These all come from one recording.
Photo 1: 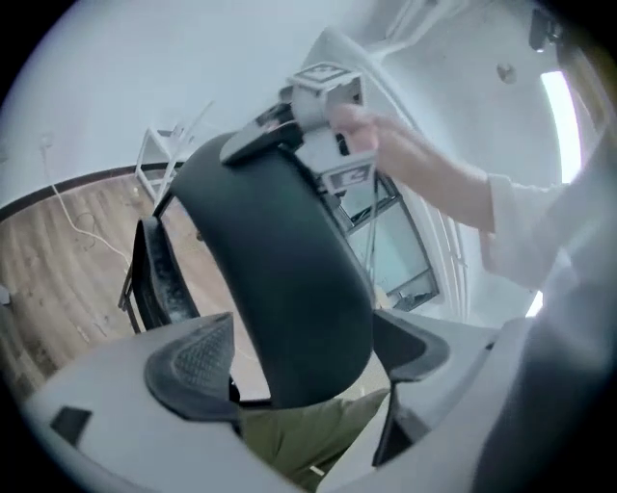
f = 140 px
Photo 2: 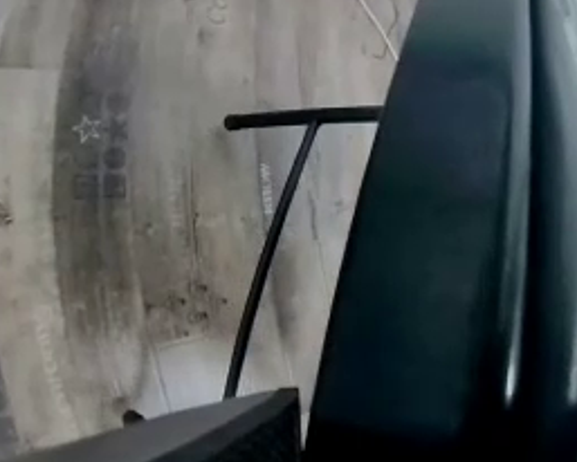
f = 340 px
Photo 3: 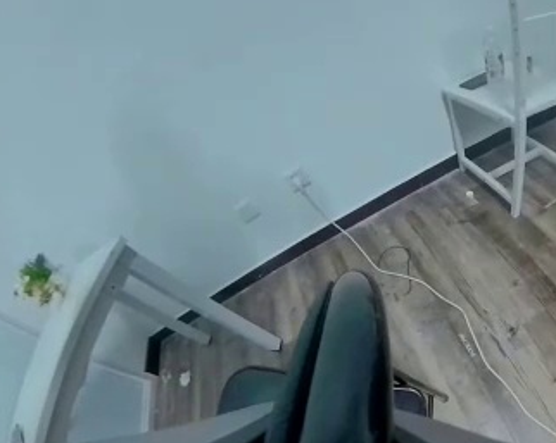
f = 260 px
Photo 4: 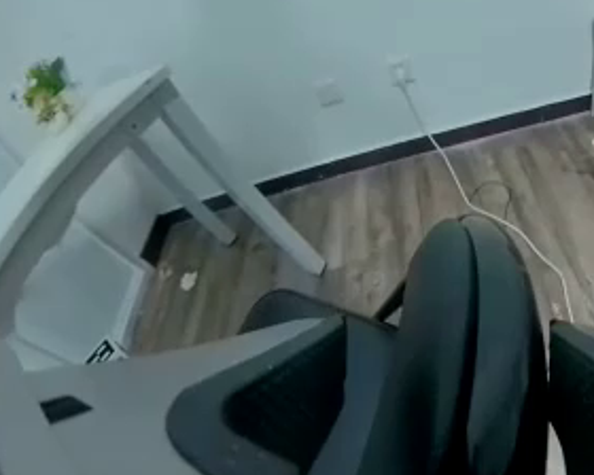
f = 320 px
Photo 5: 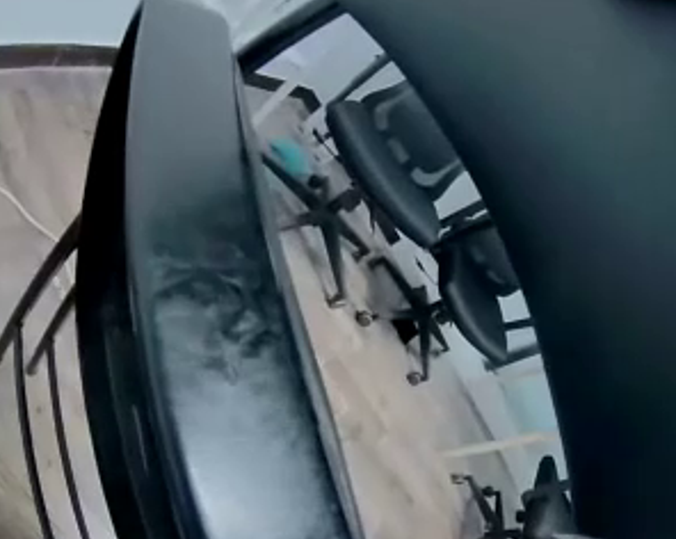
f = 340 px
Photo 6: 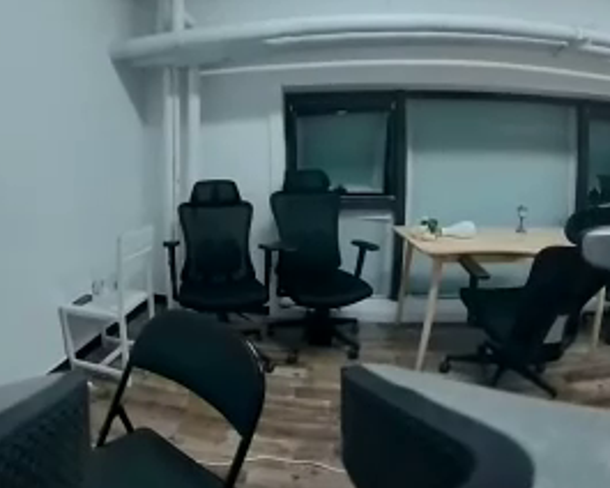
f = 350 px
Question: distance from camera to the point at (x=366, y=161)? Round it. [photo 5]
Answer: approximately 3 feet

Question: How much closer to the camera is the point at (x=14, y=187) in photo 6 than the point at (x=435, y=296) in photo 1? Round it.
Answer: 5 feet

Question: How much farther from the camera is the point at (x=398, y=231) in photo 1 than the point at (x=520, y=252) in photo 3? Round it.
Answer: 5 feet

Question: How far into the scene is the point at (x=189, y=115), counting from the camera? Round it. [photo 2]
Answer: approximately 2 feet

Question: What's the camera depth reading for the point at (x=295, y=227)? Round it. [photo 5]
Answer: approximately 4 feet

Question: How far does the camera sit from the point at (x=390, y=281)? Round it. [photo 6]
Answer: approximately 10 feet

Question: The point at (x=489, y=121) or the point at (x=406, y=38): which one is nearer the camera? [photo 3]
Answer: the point at (x=406, y=38)

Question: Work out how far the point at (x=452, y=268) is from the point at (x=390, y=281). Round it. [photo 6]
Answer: approximately 2 feet

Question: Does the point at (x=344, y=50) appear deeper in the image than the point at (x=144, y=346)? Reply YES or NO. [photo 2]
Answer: YES

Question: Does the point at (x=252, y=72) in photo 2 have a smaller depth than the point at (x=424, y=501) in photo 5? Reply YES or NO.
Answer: YES

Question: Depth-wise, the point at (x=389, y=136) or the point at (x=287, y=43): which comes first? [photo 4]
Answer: the point at (x=287, y=43)

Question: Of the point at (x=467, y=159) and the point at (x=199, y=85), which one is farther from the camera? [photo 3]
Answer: the point at (x=467, y=159)

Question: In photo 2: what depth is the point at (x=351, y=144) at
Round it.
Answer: approximately 2 feet

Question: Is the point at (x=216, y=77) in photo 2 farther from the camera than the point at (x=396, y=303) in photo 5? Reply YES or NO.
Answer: NO

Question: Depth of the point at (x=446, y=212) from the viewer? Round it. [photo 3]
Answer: approximately 3 feet

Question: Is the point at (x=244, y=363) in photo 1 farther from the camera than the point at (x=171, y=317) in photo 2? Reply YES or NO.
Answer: YES

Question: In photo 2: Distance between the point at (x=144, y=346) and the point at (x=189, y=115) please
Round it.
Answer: approximately 1 foot

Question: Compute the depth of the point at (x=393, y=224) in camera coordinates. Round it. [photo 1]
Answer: approximately 7 feet

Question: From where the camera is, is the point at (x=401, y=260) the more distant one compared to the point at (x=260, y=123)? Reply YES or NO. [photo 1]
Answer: YES

